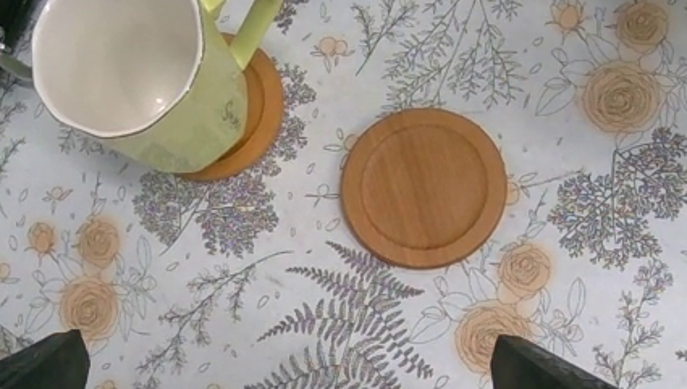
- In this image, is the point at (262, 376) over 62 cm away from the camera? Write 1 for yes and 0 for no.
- 0
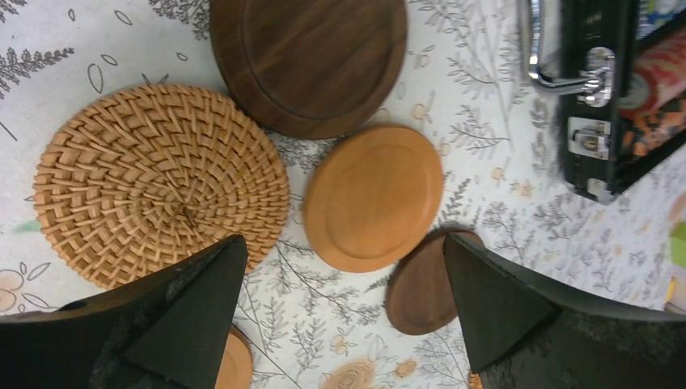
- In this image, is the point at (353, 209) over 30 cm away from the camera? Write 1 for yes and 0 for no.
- 0
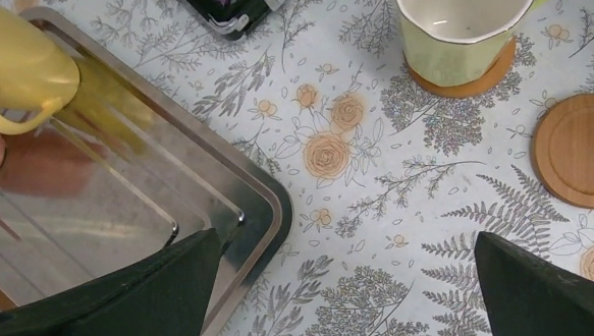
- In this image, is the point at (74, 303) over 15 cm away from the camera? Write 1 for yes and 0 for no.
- 0
